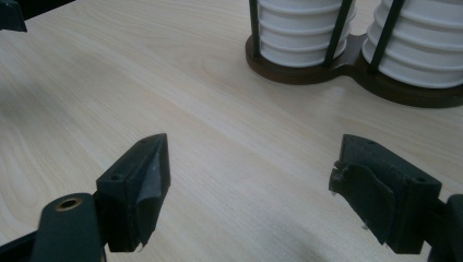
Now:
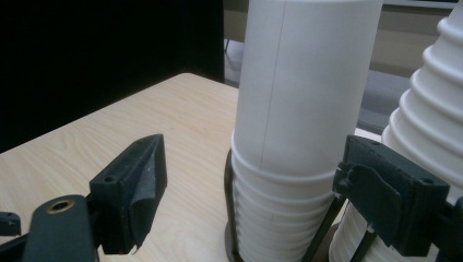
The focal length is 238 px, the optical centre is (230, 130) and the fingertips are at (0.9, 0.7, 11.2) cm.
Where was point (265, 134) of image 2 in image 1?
out of view
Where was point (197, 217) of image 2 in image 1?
[214, 45]
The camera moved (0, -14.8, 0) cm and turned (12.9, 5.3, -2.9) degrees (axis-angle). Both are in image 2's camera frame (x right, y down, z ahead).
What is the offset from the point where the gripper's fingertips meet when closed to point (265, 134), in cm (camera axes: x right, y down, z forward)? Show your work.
Match in image 1: out of view, so can't triangulate
Estimated depth ≈ 14.8 cm
Right of the camera = (x - centre x) · depth / focal length = (265 - 230) · 14.8 / 238 = 2.2 cm
Down from the camera = (y - centre y) · depth / focal length = (134 - 130) · 14.8 / 238 = 0.2 cm
Offset = (right, down, depth) - fingertips = (2.2, 0.2, 14.8) - (0.9, 0.7, 11.2) = (1.3, -0.5, 3.6) cm
Between the fingers? no
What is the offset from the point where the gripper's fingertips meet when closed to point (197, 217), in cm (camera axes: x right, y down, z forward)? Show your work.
Match in image 1: (214, 45)
Lens distortion: small
Corrected for the turn = (214, 45) rotated by (-12.9, -5.3, 2.9) degrees = (196, 100)
Shift in y = 100 - 217 = -117 px
Pixels from centre = 100 - 130 = -30 px
Depth = (focal length · move down - pixels from centre · move ahead) / shift = (238 · (-14.8) - (-30) · 0) / (-117) = (-3522.4 - 0) / (-117) = -3522.4 / (-117) = 30.1 cm
Right of the camera ≈ -4.3 cm
Down from the camera ≈ 11.1 cm
Offset = (right, down, depth) - fingertips = (-4.3, 11.1, 30.1) - (0.9, 0.7, 11.2) = (-5.2, 10.4, 18.9) cm
Between the fingers? no
